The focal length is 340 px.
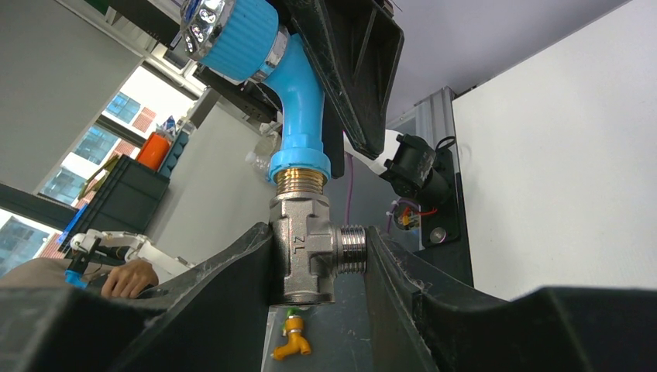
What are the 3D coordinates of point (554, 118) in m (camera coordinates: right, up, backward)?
(0.362, 0.104, -0.524)

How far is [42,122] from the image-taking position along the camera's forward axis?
2367 mm

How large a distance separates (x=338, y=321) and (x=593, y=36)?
0.670 metres

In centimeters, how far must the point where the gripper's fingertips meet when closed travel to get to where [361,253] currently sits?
4.4

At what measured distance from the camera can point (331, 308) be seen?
2.243 feet

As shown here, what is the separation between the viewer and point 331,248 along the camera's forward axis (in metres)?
0.127

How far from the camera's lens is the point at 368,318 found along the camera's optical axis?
9.3cm

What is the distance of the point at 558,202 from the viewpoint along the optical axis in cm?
45.6

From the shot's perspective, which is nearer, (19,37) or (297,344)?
(297,344)

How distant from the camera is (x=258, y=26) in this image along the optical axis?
0.136 metres

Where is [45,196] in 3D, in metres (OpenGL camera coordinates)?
(-1.976, -0.085, -2.326)

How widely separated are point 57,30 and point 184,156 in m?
1.390

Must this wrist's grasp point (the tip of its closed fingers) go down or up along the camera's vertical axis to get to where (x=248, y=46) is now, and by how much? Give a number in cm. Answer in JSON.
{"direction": "up", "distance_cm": 7.5}

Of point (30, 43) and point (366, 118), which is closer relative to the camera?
point (366, 118)

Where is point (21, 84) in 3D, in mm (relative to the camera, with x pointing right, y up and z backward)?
(-2159, 706, -2344)

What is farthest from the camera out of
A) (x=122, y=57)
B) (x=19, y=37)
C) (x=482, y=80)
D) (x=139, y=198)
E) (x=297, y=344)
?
(x=122, y=57)

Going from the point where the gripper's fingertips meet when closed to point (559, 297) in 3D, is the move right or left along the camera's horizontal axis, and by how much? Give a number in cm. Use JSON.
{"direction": "right", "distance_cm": 2.6}

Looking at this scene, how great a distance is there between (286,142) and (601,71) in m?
0.585

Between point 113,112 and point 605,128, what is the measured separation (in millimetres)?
3179

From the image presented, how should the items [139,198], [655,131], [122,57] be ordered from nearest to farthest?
[655,131] < [139,198] < [122,57]

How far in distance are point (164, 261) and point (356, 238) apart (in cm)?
95.9

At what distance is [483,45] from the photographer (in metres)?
0.674

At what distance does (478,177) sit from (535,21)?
1.062ft

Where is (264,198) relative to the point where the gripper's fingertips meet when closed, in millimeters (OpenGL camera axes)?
(-544, -110, -2835)

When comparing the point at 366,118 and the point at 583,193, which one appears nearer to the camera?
the point at 366,118

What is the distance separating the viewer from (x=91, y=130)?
2.632 m

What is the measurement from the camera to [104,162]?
2635 mm
